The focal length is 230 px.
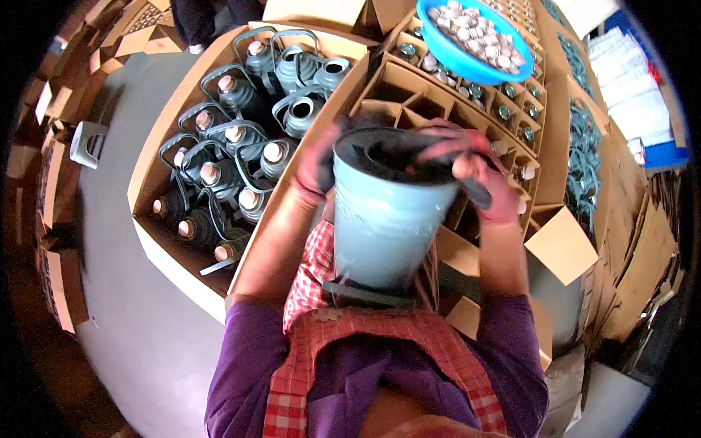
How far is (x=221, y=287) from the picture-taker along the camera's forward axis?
437 millimetres

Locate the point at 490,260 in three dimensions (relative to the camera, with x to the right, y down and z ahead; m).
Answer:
(0.204, 0.056, 0.272)

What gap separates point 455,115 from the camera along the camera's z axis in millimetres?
557

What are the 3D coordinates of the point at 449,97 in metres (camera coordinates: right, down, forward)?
(0.290, -0.349, 0.527)

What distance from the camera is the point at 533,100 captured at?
0.50 m

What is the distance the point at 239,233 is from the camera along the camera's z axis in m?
0.54

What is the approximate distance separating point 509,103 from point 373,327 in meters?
0.76

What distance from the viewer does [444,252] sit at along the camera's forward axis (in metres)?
0.62

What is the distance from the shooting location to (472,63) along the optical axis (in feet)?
1.40

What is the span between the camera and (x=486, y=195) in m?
0.18

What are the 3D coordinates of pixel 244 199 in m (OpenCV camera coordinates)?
(-0.236, -0.049, 0.482)

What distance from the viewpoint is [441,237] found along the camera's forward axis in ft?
1.97

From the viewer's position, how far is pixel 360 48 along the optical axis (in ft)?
1.49
